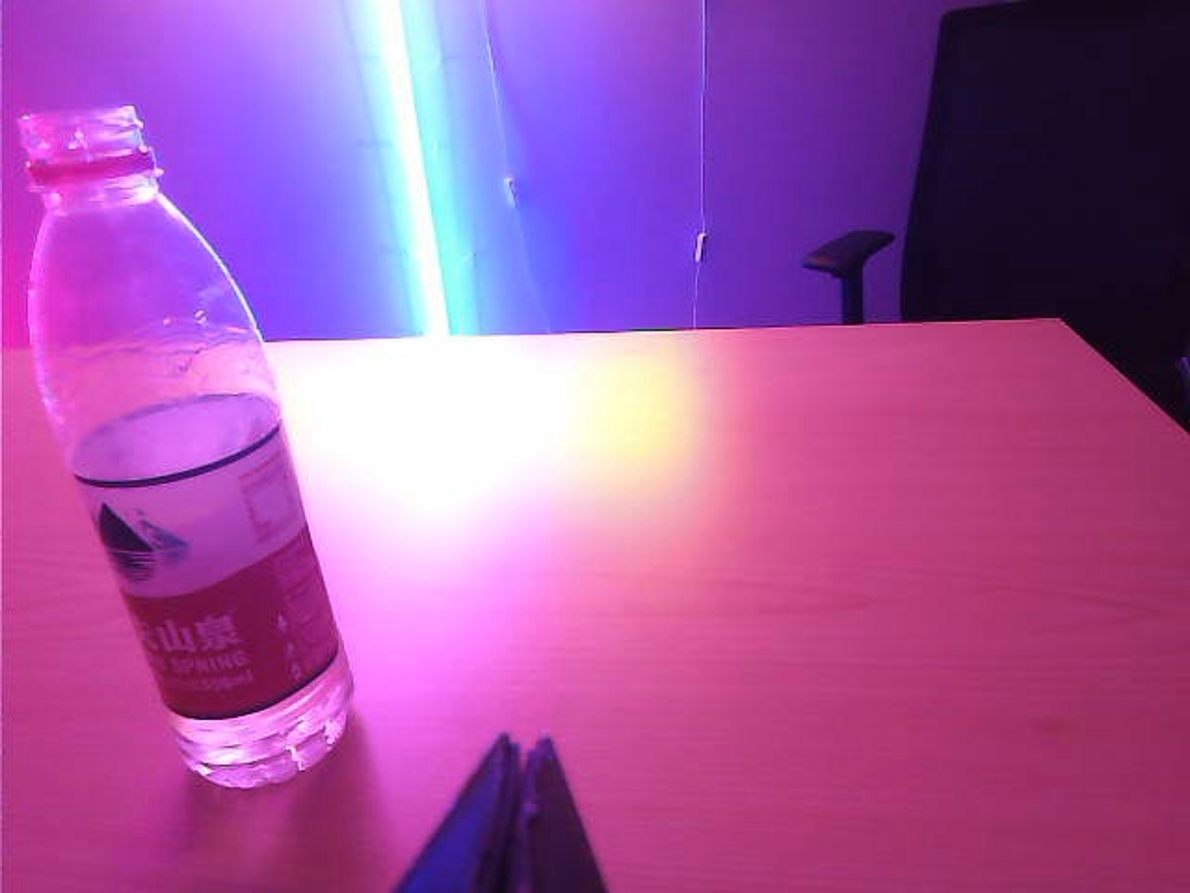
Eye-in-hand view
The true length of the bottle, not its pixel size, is 9 inches.
